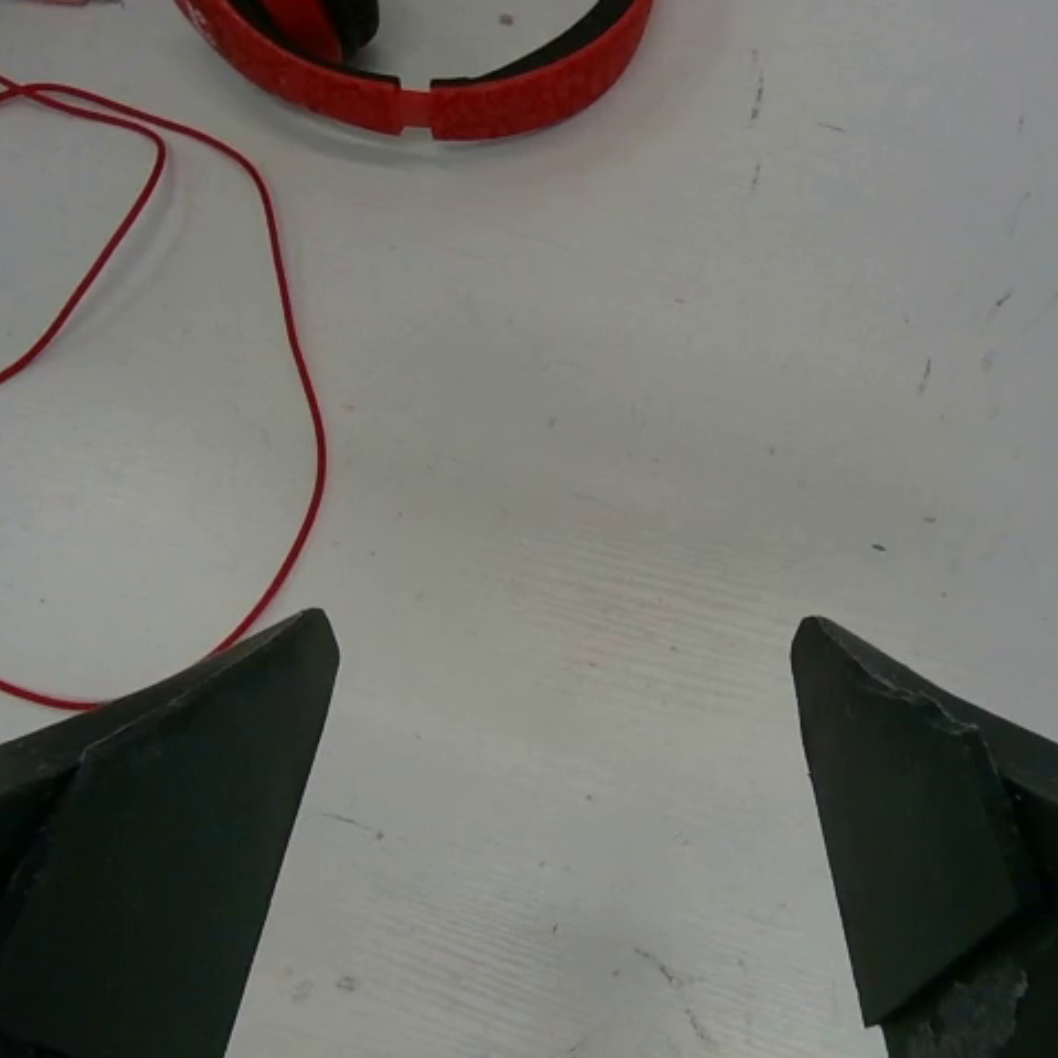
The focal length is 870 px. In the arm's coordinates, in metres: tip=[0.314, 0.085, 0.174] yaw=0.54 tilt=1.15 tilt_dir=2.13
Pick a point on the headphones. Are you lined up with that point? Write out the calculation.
Headphones: pixel (296, 45)
Spot straight below the gripper: (597, 707)
Offset right in the picture ≈ -0.114 m
Offset up in the picture ≈ 0.240 m
Picture right, in the arm's axes = (cos(yaw), sin(yaw)) = (cos(0.54), sin(0.54)) = (0.858, 0.514)
Picture up, in the arm's axes = (-sin(yaw), cos(yaw)) = (-0.514, 0.858)
Move = offset right · picture right + offset up · picture up = -0.114 · (0.858, 0.514) + 0.240 · (-0.514, 0.858) = (-0.221, 0.147) m
Goal = tip + move = (0.314, 0.085) + (-0.221, 0.147) = (0.093, 0.232) m
Distance to move = √((-0.221)² + 0.147²) = 0.265 m
Lined up (within 0.02 m)? 0.265 ≥ 0.02, so no
